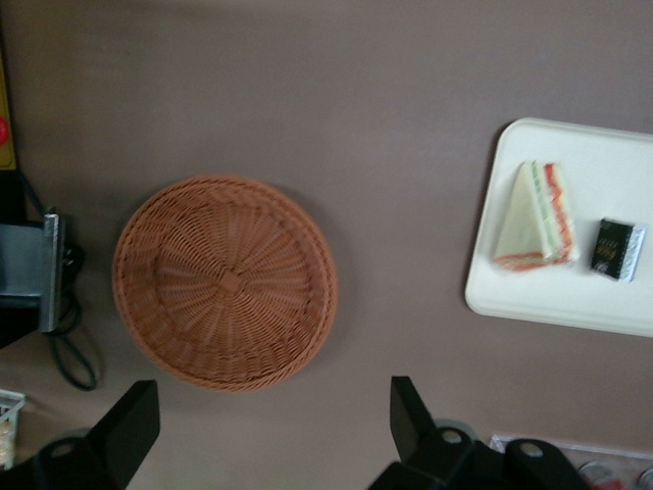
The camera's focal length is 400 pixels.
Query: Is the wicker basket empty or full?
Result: Empty
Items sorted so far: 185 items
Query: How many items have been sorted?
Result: 185 items have been sorted so far.
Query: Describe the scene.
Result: A round wicker basket sits on a plain grey-brown surface, with a tray to its right holding a wedge-shaped sandwich and a small dark packet. Black gripper fingers show along the bottom edge, and some equipment with a cable is at the left. Parts of other containers are visible in the lower corners.
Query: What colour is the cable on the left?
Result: Black
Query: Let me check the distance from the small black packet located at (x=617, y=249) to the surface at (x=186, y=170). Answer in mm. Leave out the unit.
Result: 568
